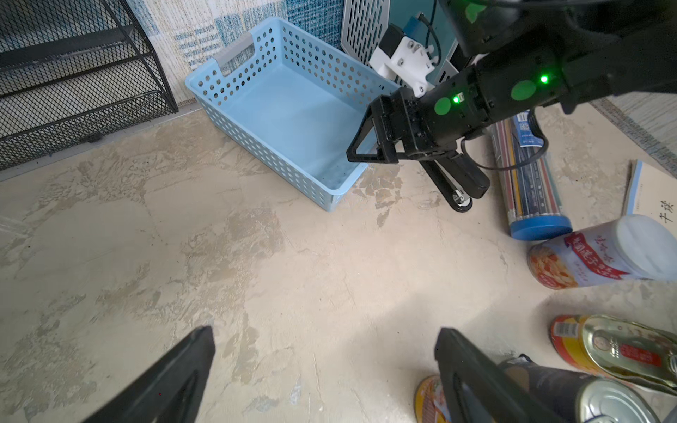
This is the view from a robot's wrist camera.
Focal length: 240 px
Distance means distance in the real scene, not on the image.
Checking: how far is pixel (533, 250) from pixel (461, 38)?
The actual distance between pixel (533, 250) and pixel (461, 38) is close to 0.325 metres.

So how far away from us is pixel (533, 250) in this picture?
From the viewpoint of this photo, pixel (533, 250) is 0.356 metres away.

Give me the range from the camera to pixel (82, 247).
Pixel (82, 247) is at a depth of 0.329 metres.

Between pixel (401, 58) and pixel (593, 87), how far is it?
Between pixel (593, 87) and pixel (401, 58), the distance is 0.180 metres.

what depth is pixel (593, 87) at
The scene depth at pixel (593, 87) is 0.155 metres.

